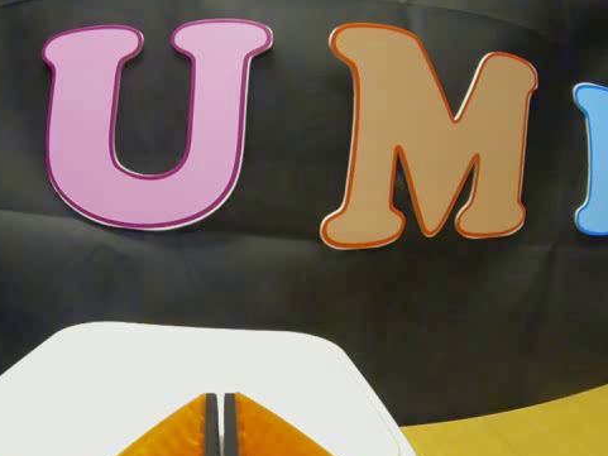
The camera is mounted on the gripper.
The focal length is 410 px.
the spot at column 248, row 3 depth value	17 in
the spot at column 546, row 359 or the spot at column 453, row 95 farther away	the spot at column 546, row 359
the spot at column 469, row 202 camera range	20 in
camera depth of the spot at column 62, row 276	18 in
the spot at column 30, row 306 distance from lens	18 in
